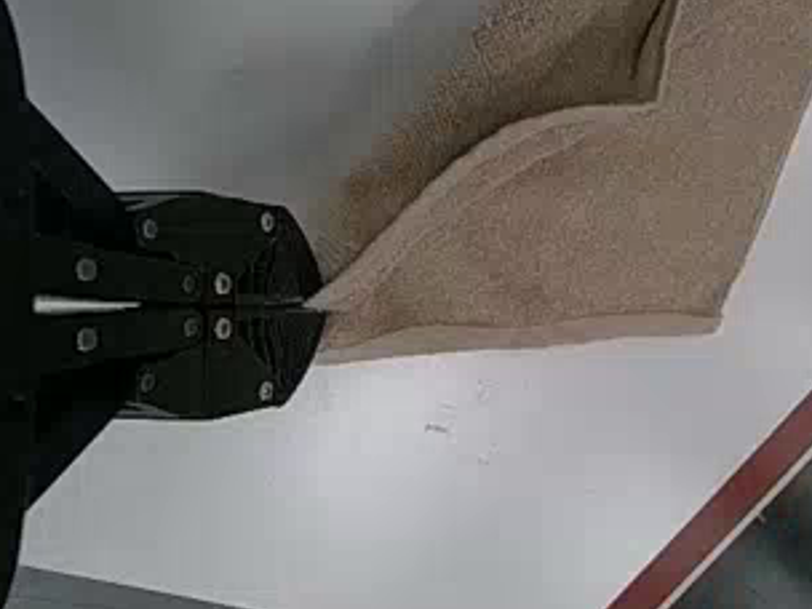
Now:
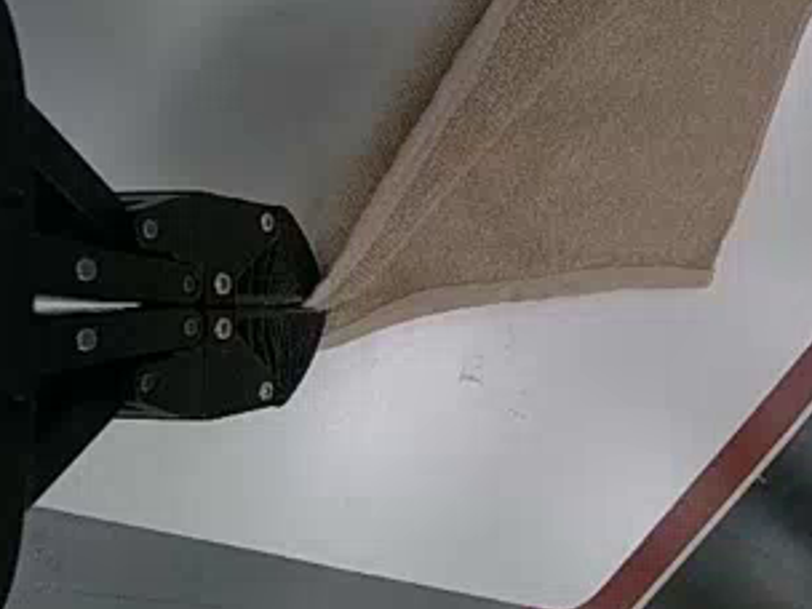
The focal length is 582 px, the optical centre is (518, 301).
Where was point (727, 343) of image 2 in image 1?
[720, 395]
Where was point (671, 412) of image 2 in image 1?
[658, 464]
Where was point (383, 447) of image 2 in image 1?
[346, 495]
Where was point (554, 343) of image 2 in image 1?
[533, 392]
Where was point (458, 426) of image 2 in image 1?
[427, 474]
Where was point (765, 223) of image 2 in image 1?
[762, 275]
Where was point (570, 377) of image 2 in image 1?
[550, 428]
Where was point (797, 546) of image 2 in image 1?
[796, 589]
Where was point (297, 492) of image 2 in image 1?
[252, 540]
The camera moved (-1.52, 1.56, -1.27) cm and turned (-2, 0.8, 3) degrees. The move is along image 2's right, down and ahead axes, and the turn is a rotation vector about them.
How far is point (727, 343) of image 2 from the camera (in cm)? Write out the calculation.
Same point in image 1: (720, 395)
Lens distortion: small
Corrected for the turn = (720, 395) rotated by (2, -0.8, -3) degrees = (714, 364)
Disparity in y = 364 - 343 = 21 px
Pixels from centre = 364 - 301 = 63 px
Depth = (focal length * move down - pixels from centre * move ahead) / disparity = (582 * 1.56 - 63 * (-1.27)) / 21 = (907.92 - (-80.01)) / 21 = 987.93 / 21 = 47.0 cm
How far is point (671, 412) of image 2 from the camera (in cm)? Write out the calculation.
Same point in image 1: (658, 464)
Lens distortion: small
Corrected for the turn = (658, 464) rotated by (2, -0.8, -3) degrees = (656, 435)
Disparity in y = 435 - 412 = 23 px
Pixels from centre = 435 - 301 = 134 px
Depth = (focal length * move down - pixels from centre * move ahead) / disparity = (582 * 1.56 - 134 * (-1.27)) / 23 = (907.92 - (-170.18)) / 23 = 1078.1 / 23 = 46.9 cm
